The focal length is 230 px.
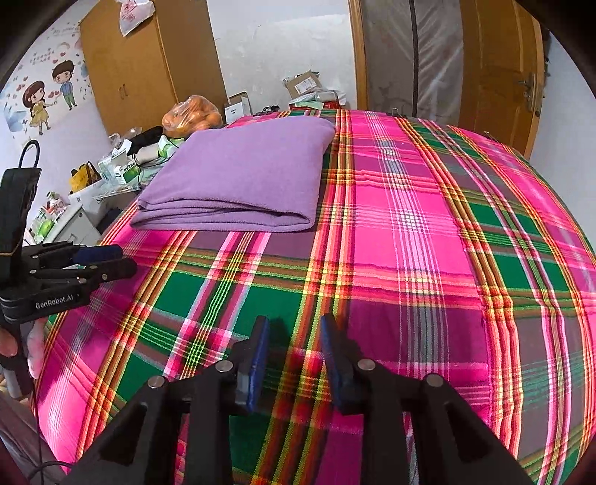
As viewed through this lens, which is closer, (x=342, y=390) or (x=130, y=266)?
(x=342, y=390)

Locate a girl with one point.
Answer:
[39, 115]

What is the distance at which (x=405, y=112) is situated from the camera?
1.32 meters

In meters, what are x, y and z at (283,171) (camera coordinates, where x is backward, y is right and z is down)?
(-0.177, -0.011, -0.074)

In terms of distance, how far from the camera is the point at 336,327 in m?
0.11

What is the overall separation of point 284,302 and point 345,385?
3.05 inches

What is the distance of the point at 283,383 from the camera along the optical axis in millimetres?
109

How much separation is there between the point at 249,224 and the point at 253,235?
0.035 feet

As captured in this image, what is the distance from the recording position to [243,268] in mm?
165

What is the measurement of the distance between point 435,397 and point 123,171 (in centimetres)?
105.2

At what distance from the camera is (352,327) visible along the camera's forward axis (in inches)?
4.95

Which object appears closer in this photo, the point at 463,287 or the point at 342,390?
the point at 342,390

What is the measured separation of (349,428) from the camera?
0.293 ft

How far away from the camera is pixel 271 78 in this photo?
3.859ft

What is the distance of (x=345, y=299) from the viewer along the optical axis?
0.14 meters

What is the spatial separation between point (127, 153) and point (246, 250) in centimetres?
103.1

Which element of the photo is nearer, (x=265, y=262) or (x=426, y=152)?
(x=265, y=262)

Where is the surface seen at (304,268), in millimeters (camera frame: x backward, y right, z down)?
(-158, 6, 4)

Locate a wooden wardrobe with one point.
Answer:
(141, 71)
